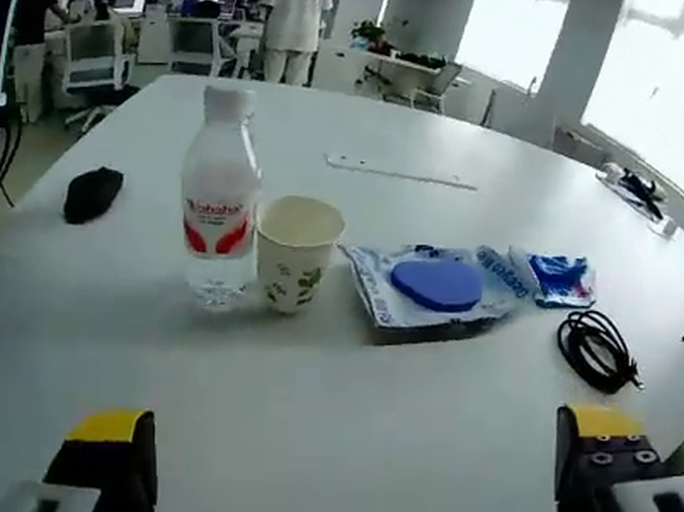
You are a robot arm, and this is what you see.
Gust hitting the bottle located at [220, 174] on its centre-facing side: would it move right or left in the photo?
left
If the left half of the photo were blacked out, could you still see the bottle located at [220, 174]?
no
